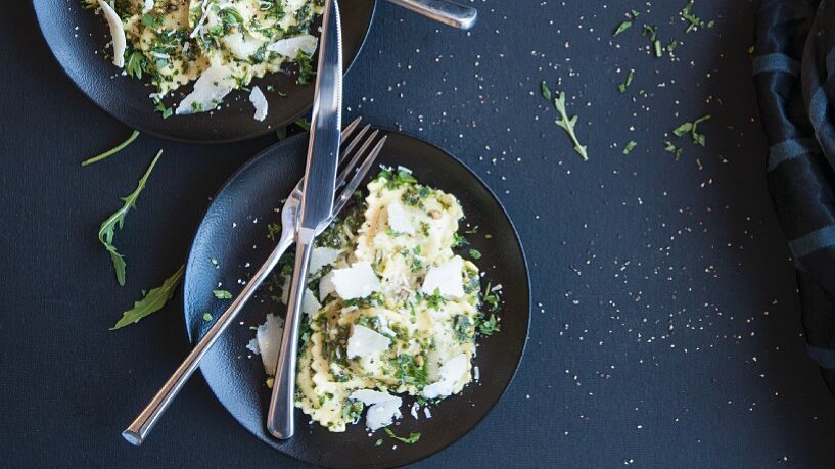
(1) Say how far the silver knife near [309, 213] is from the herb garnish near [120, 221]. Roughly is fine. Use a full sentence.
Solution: The silver knife near [309, 213] and the herb garnish near [120, 221] are 12 cm apart.
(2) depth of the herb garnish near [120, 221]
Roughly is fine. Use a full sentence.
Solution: As far as I can tell, the herb garnish near [120, 221] is 69 cm from the camera.
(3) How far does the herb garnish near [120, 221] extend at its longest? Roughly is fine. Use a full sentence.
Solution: The estimate for the length of the herb garnish near [120, 221] is 7 cm.
